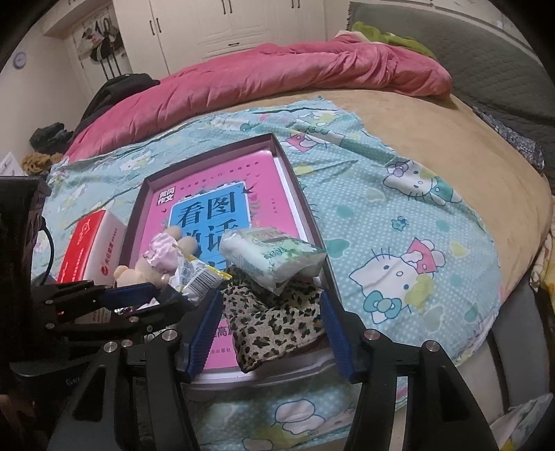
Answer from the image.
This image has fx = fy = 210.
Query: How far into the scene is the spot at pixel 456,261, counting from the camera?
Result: About 186 millimetres from the camera.
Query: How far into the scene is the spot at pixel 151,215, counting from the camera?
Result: About 290 millimetres from the camera.
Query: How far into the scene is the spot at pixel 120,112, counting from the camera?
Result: About 503 millimetres from the camera.
